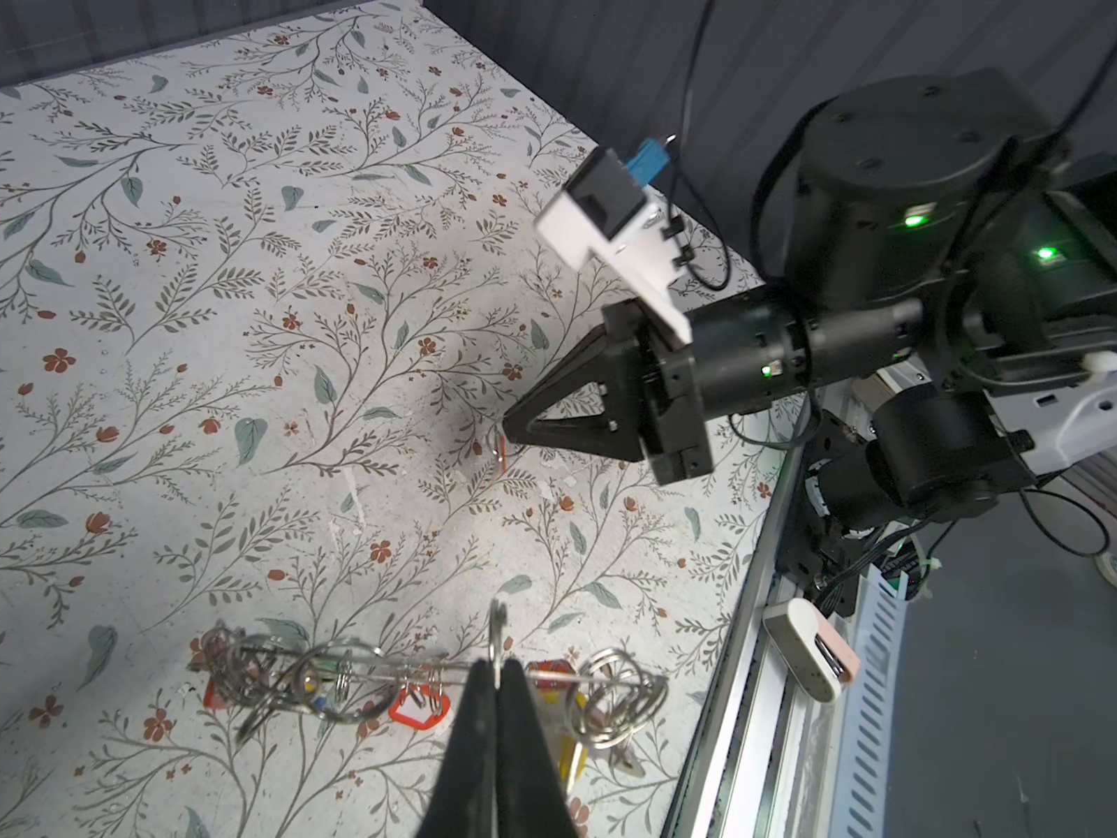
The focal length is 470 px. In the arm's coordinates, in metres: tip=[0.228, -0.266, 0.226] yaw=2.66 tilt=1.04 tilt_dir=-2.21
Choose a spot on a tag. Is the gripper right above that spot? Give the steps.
Tag: pixel (411, 711)
Spot straight below the gripper: (391, 717)
Offset right in the image ≈ 0.011 m
Offset up in the image ≈ 0.003 m
Image right, in the arm's axes = (cos(yaw), sin(yaw)) = (cos(2.66), sin(2.66)) = (-0.886, 0.463)
Image up, in the arm's axes = (-sin(yaw), cos(yaw)) = (-0.463, -0.886)
Move = offset right · image right + offset up · image up = 0.011 · (-0.886, 0.463) + 0.003 · (-0.463, -0.886) = (-0.011, 0.002) m
Goal = tip + move = (0.228, -0.266) + (-0.011, 0.002) = (0.217, -0.264) m
Length of the move = √((-0.011)² + 0.002²) = 0.011 m
Lined up (within 0.02 m)? 0.011 < 0.02, so yes
